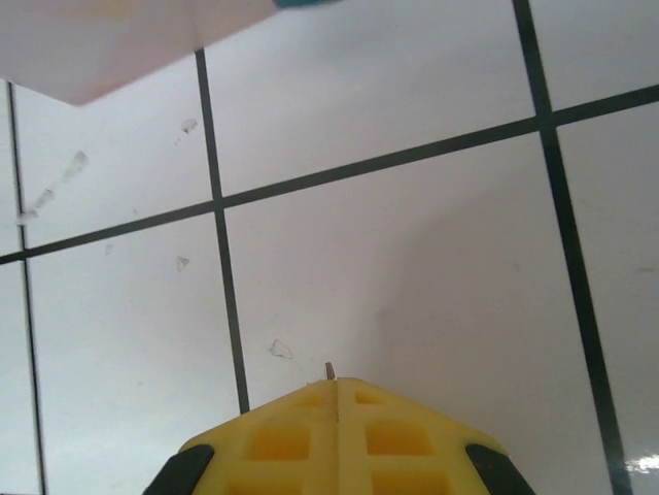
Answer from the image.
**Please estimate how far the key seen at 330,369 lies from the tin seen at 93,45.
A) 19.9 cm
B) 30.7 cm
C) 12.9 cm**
C

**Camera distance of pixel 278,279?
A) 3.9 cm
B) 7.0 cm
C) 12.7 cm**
C

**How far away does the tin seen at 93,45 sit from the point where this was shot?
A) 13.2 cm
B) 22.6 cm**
A

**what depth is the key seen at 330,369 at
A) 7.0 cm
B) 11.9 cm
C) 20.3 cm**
B

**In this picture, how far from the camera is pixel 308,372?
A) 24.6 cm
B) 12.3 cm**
B

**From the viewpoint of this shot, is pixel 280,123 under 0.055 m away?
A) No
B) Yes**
A

